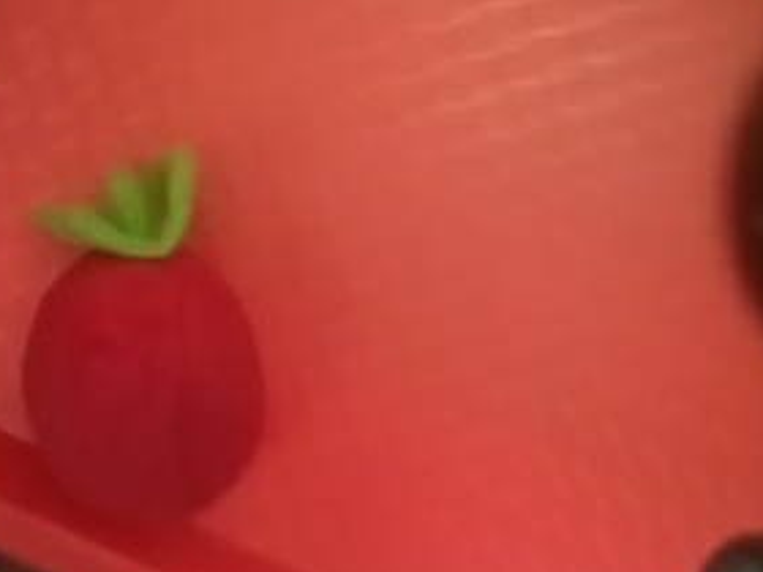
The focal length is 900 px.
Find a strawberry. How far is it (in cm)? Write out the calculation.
Location: (143, 366)
Edge pixels: (83, 209), (187, 516)
Size in pixels = sqrt((187 - 83)**2 + (516 - 209)**2) = 324 px
Physical size ~ 5.8 cm
Distance from the camera = focal length * physical size / size in pixels = 900 * 5.8 / 324 = 16.1 cm
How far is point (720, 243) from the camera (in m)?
0.190
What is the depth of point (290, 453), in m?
0.193
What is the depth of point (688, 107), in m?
0.184
